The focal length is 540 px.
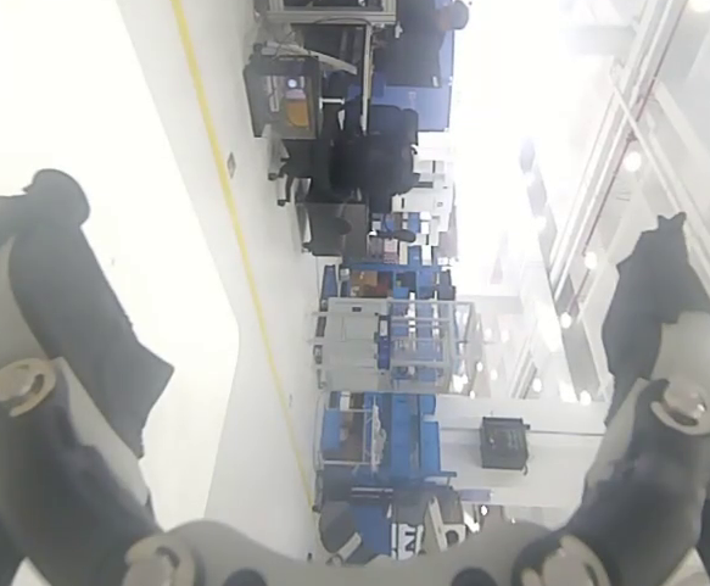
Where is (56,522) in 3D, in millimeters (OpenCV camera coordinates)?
(-42, 31, 84)

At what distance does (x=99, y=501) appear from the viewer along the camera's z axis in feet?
0.282

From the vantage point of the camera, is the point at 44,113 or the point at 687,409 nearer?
the point at 687,409

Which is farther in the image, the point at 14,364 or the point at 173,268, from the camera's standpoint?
the point at 173,268

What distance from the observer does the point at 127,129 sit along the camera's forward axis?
0.527 meters

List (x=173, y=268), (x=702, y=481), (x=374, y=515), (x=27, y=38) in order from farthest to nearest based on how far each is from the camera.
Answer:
(x=374, y=515)
(x=173, y=268)
(x=27, y=38)
(x=702, y=481)

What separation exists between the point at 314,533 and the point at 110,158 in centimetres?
609.6

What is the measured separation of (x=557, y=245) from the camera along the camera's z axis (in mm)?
6965

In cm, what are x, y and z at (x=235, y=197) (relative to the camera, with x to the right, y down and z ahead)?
(-68.1, -57.3, 308.9)

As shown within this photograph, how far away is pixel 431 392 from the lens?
19.944ft

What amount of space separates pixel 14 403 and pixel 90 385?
0.013 meters

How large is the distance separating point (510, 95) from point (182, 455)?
6241 mm

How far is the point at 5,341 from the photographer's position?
0.095 m

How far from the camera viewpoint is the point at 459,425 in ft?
19.705

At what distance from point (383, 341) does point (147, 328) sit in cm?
535.0

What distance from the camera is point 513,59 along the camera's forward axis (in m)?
5.742

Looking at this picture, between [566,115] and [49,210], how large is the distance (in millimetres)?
7093

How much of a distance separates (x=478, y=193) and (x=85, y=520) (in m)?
6.812

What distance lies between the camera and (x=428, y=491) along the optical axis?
592.5cm

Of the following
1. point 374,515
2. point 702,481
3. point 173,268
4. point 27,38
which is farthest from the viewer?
point 374,515

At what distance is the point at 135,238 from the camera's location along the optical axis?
1.838 ft

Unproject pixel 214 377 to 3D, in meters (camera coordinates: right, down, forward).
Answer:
(-0.199, 0.111, 0.816)

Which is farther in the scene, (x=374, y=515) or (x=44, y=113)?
(x=374, y=515)
